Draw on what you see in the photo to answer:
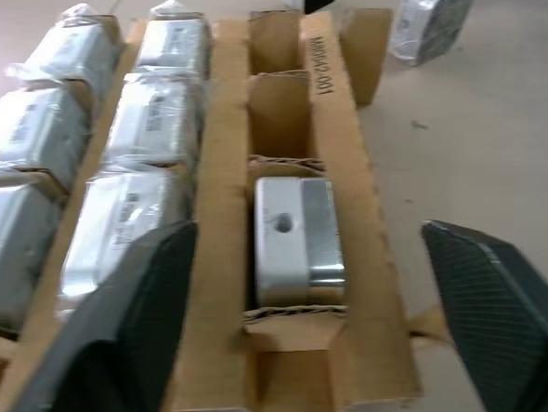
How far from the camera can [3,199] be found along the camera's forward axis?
0.350 feet

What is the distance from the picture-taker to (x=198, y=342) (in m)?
0.095

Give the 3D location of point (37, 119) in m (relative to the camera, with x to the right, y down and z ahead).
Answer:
(-0.082, -0.030, 0.125)

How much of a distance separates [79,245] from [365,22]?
0.154 meters

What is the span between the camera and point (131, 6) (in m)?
0.266

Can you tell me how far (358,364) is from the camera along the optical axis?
0.092m

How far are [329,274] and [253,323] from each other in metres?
0.023

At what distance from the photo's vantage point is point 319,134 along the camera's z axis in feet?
0.450

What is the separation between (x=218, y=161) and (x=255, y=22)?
0.085 metres

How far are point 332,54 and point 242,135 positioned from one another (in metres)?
0.063

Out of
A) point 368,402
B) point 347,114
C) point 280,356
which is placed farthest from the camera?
point 347,114

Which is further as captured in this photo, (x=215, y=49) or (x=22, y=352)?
(x=215, y=49)

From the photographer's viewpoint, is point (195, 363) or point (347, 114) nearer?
point (195, 363)

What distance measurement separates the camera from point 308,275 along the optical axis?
9.5cm

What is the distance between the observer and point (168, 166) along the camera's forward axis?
0.383ft

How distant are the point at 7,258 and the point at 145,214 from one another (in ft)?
0.127

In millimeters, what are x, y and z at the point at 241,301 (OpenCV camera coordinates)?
(-9, 26, 100)

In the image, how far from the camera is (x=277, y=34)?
0.176 m

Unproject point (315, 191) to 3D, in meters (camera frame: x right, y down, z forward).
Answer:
(0.012, -0.004, 0.110)

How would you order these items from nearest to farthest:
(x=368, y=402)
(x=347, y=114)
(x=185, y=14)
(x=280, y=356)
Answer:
(x=368, y=402)
(x=280, y=356)
(x=347, y=114)
(x=185, y=14)

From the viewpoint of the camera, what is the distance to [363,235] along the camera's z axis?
0.364 ft

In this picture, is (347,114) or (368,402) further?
(347,114)

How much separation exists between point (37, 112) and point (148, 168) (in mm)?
51
